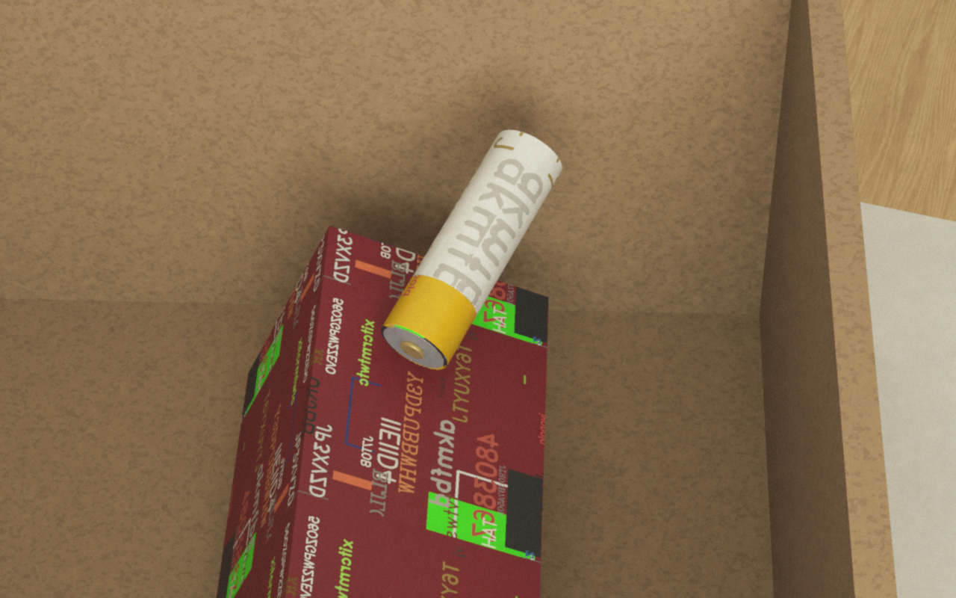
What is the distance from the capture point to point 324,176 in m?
0.770

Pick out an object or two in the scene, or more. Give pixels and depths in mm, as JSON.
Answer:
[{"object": "battery", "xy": [471, 250], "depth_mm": 677}]

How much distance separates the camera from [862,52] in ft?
7.359

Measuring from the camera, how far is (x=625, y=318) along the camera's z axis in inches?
31.79

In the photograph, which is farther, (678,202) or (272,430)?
(678,202)

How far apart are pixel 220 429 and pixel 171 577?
59mm

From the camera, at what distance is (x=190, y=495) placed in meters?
0.759

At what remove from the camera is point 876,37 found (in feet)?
7.407

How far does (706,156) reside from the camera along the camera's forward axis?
757mm

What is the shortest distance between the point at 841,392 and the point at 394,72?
0.736ft

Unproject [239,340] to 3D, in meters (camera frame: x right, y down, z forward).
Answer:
(-0.078, 0.014, 0.803)

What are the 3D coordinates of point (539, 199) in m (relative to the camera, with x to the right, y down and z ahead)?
(0.017, -0.028, 0.693)

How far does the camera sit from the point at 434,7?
718mm

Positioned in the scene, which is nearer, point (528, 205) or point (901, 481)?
point (528, 205)

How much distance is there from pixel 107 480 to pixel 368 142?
0.437ft

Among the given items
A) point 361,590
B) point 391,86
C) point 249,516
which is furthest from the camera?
point 391,86

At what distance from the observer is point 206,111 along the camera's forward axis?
75.2 centimetres

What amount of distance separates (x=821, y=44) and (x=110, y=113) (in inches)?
9.11
